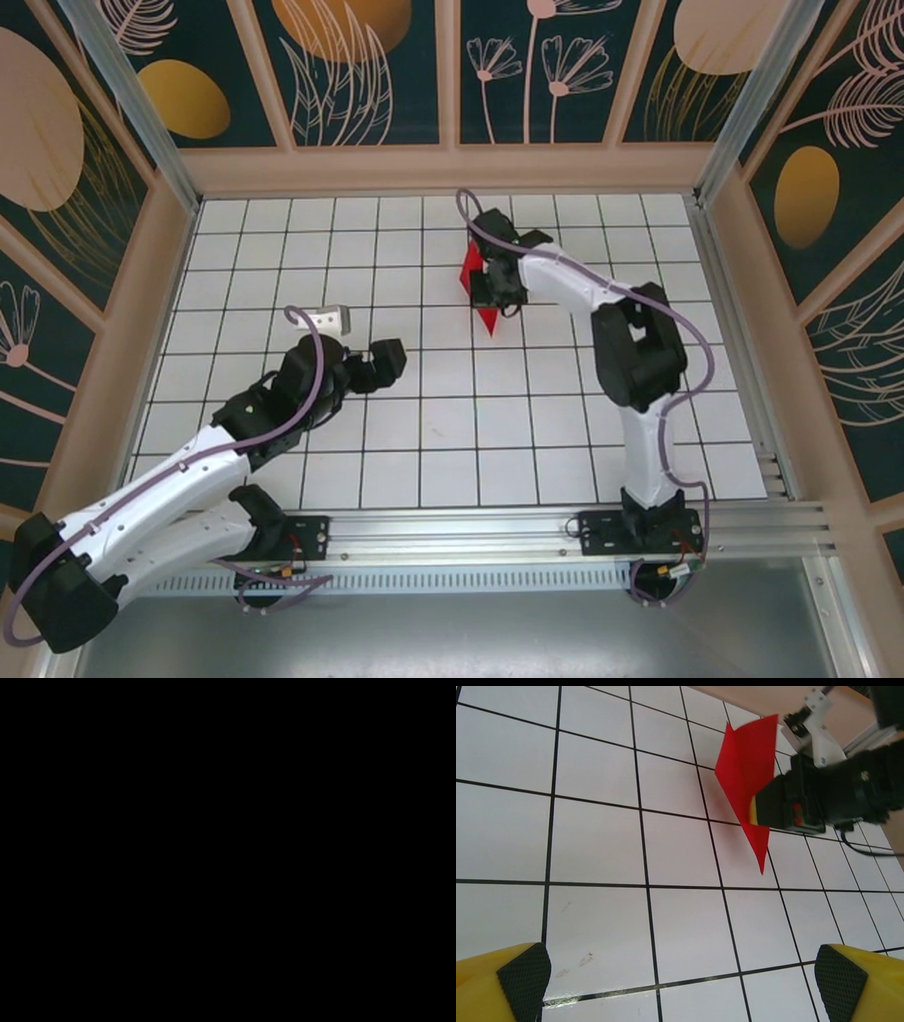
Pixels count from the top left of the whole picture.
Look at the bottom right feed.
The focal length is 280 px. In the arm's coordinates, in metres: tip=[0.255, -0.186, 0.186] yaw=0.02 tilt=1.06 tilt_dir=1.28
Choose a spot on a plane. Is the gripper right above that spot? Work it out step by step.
Plane: pixel (746, 763)
Where the gripper would land: (581, 990)
Offset right in the image ≈ 0.146 m
Offset up in the image ≈ 0.261 m
Image right, in the arm's axes = (cos(yaw), sin(yaw)) = (cos(0.02), sin(0.02)) = (1.000, 0.020)
Image up, in the arm's axes = (-sin(yaw), cos(yaw)) = (-0.020, 1.000)
Move = offset right × image right + offset up × image up = 0.146 × (1.000, 0.020) + 0.261 × (-0.020, 1.000) = (0.141, 0.264) m
New position = tip + move = (0.255, -0.186) + (0.141, 0.264) = (0.396, 0.078) m
Length of the move = √(0.141² + 0.264²) = 0.299 m
Lined up (within 0.02 m)? 0.299 ≥ 0.02, so no
